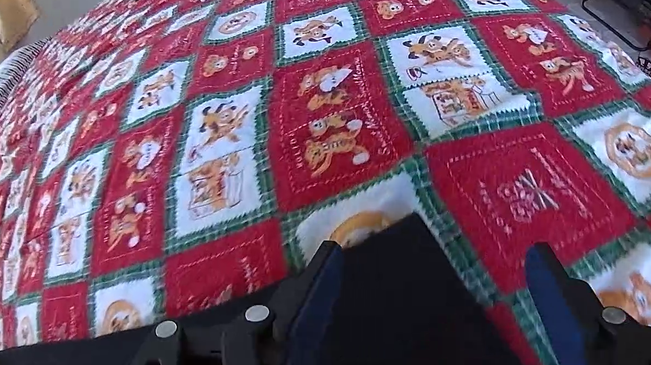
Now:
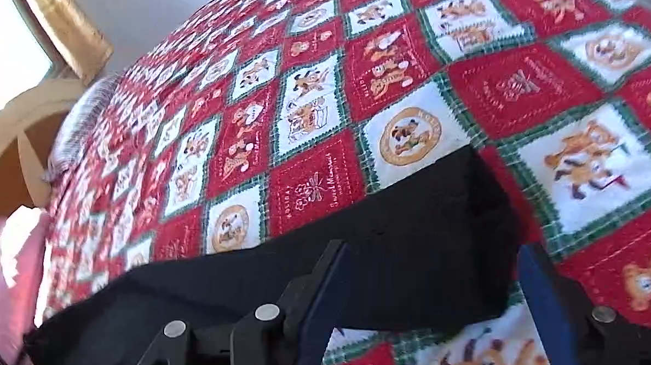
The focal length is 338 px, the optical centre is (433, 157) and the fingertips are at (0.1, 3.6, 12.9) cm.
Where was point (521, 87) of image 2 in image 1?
[533, 200]
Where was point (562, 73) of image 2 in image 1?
[583, 181]
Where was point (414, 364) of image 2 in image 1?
out of view
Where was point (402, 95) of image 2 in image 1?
[356, 183]
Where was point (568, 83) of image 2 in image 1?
[593, 199]
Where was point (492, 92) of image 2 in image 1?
[494, 202]
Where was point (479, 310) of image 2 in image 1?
out of view
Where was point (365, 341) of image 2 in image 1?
out of view
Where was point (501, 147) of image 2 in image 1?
[518, 306]
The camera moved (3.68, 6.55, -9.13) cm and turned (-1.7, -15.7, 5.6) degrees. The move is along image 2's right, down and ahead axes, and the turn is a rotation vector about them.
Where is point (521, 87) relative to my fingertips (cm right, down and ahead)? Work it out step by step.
Same point in image 1: (533, 200)
Lens distortion: small
Without the rotation = (533, 200) rotated by (1.7, 15.7, -5.6) degrees = (649, 179)
Shift in x = 649 − 521 = 128 px
Pixels from centre = 649 − 433 = 216 px
Depth = (focal length × move right − pixels from centre × move ahead) / shift = (338 × 3.68 − 216 × (-9.13)) / 128 = (1243.84 − (-1972.08)) / 128 = 3215.92 / 128 = 25.1 cm
Right of the camera ≈ 6.8 cm
Down from the camera ≈ -5.4 cm
From the fingertips = (right, down, depth) − fingertips = (6.8, -5.4, 25.1) − (0.1, 3.6, 12.9) = (6.7, -9.0, 12.2) cm
Between the fingers? no
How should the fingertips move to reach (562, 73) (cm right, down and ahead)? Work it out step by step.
Same point in image 1: (583, 181)
Lens distortion: small
Without the rotation = (583, 181) rotated by (1.7, 15.7, -5.6) degrees = (714, 152)
Shift in x = 714 − 562 = 152 px
Pixels from centre = 714 − 433 = 281 px
Depth = (focal length × move right − pixels from centre × move ahead) / shift = (338 × 3.68 − 281 × (-9.13)) / 152 = (1243.84 − (-2565.53)) / 152 = 3809.37 / 152 = 25.1 cm
Right of the camera ≈ 10.4 cm
Down from the camera ≈ -6.8 cm
From the fingertips = (right, down, depth) − fingertips = (10.4, -6.8, 25.1) − (0.1, 3.6, 12.9) = (10.3, -10.4, 12.2) cm
Between the fingers? no
